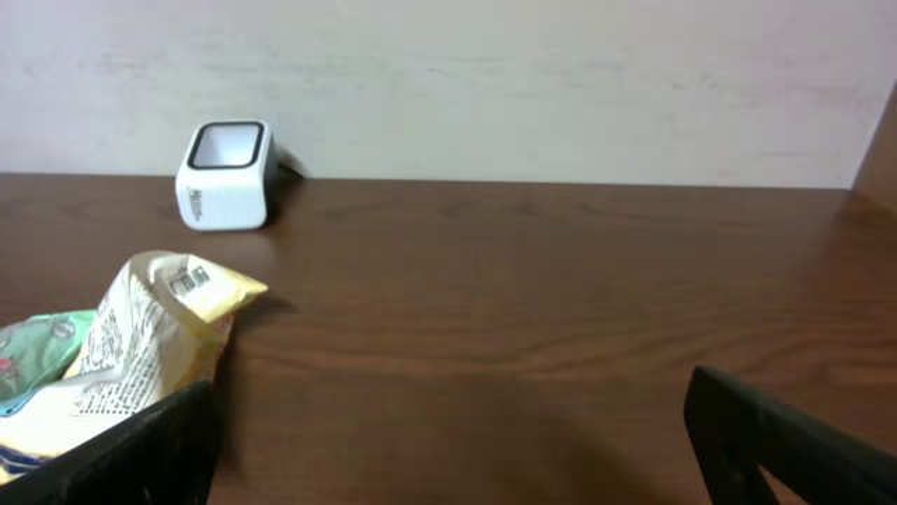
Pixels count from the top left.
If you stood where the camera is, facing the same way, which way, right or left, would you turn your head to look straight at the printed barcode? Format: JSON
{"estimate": "left"}

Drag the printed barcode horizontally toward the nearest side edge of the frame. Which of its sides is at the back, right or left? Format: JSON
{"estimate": "right"}

